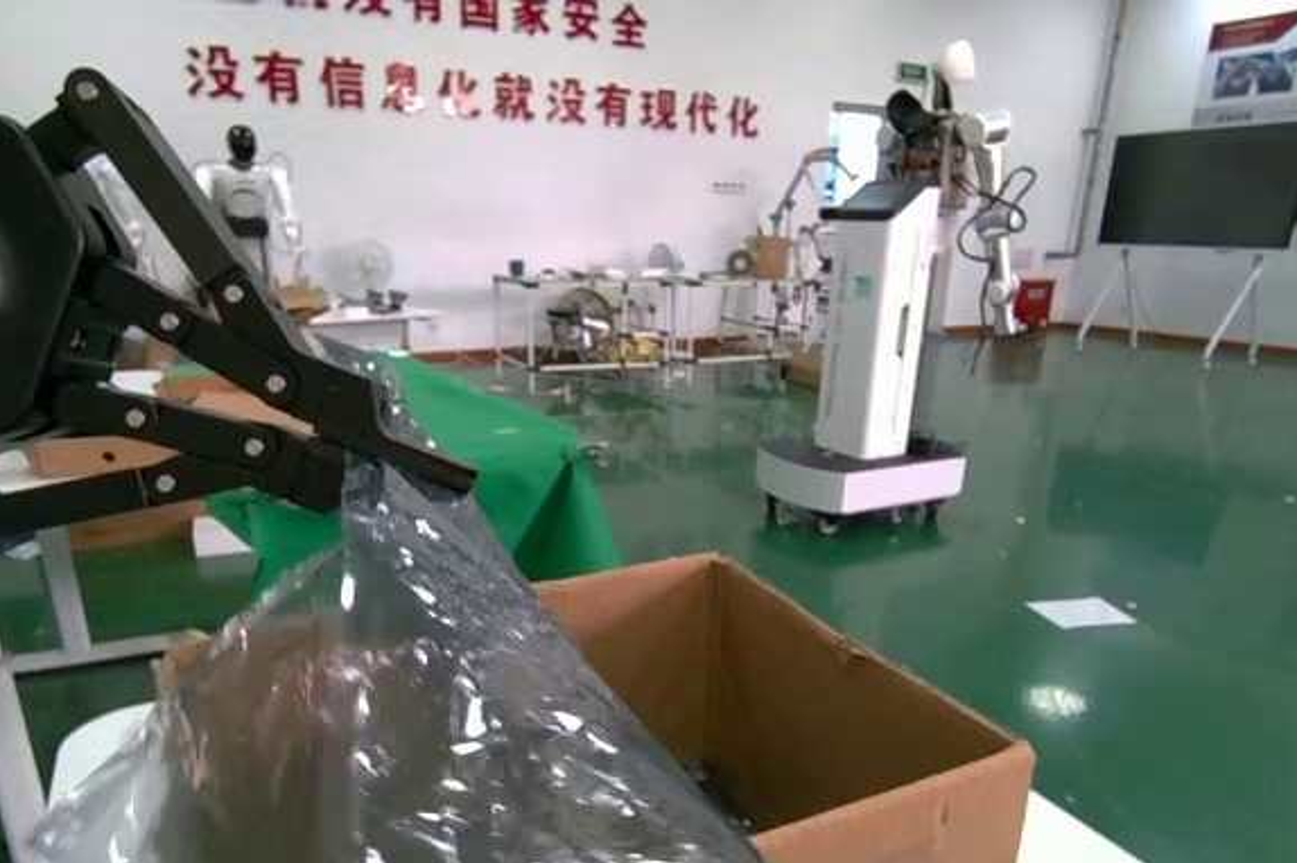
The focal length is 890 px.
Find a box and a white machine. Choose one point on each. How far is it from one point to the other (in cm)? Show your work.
Box: pixel (801, 746), depth ≈ 48.4 cm
White machine: pixel (862, 464), depth ≈ 308.5 cm
Offset in the image plane ≈ 85.2 cm
Depth offset = 308.5 − 48.4 = 260.1 cm
Total distance = √(offset in the image plane² + depth offset²) = √(85.2² + 260.1²) = 273.7 cm
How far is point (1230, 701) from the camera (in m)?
2.112
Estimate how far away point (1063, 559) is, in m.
3.012
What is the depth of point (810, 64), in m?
6.393
